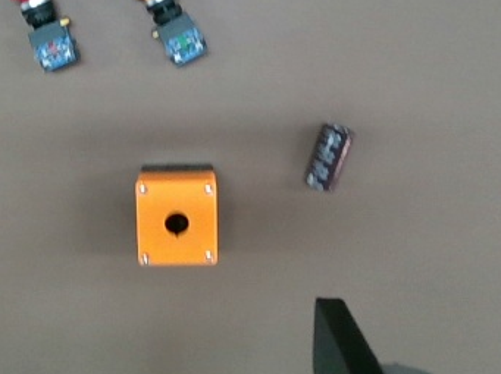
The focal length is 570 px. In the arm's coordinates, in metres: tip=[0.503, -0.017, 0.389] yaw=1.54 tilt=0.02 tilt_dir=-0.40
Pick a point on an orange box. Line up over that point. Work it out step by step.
Orange box: pixel (175, 197)
Spot straight below the gripper: (178, 110)
Gap right in the image ≈ -0.003 m
Gap up in the image ≈ -0.069 m
Image right, in the arm's axes = (cos(yaw), sin(yaw)) = (cos(1.54), sin(1.54)) = (0.031, 1.000)
Image up, in the arm's axes = (-sin(yaw), cos(yaw)) = (-1.000, 0.031)
Move = gap right * image right + gap up * image up = -0.003 * (0.031, 1.000) + (-0.069) * (-1.000, 0.031) = (0.069, -0.005) m
Goal = tip + move = (0.503, -0.017) + (0.069, -0.005) = (0.572, -0.022) m
Length of the move = sqrt(0.069^2 + (-0.005)^2) = 0.069 m
Lined up before the move (within 0.02 m)? 0.069 >= 0.02, so no
